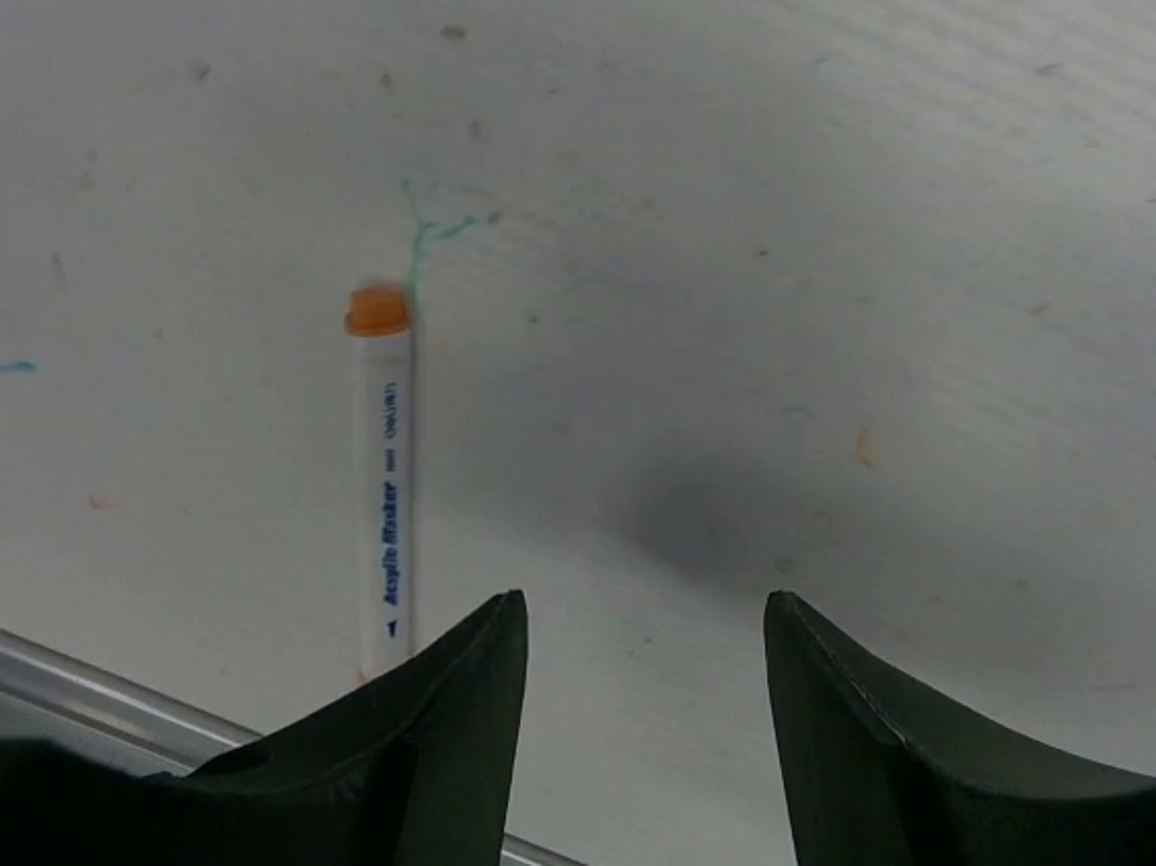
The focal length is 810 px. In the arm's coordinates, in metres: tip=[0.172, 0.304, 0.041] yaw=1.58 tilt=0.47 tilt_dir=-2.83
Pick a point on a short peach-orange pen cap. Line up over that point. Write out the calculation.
Short peach-orange pen cap: pixel (377, 309)
Where the gripper would land: (666, 507)
Gap right in the image ~ -0.060 m
Gap up in the image ~ 0.043 m
Image right, in the arm's axes = (cos(yaw), sin(yaw)) = (cos(1.58), sin(1.58)) = (-0.009, 1.000)
Image up, in the arm's axes = (-sin(yaw), cos(yaw)) = (-1.000, -0.009)
Move = gap right * image right + gap up * image up = -0.060 * (-0.009, 1.000) + 0.043 * (-1.000, -0.009) = (-0.042, -0.060) m
Goal = tip + move = (0.172, 0.304) + (-0.042, -0.060) = (0.130, 0.244) m
Distance to move = sqrt((-0.042)**2 + (-0.060)**2) = 0.073 m
Lined up before the move (within 0.02 m)? 0.073 >= 0.02, so no
